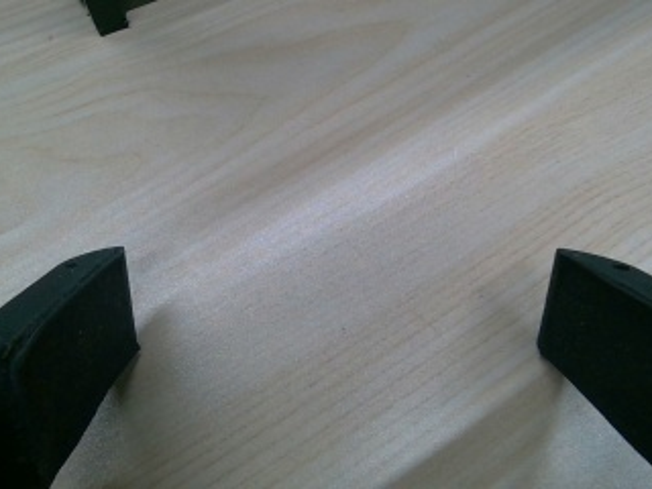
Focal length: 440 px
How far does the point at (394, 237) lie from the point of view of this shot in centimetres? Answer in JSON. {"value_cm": 11.4}
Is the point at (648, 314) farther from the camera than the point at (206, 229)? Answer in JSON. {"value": false}
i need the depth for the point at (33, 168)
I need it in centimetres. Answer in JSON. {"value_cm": 11.6}
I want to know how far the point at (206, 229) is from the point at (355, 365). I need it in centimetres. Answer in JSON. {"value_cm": 5.0}
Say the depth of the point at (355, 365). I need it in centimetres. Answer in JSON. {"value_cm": 9.9}
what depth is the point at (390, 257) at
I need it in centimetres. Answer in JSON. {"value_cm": 11.1}
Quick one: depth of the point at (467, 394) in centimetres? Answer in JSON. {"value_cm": 9.8}
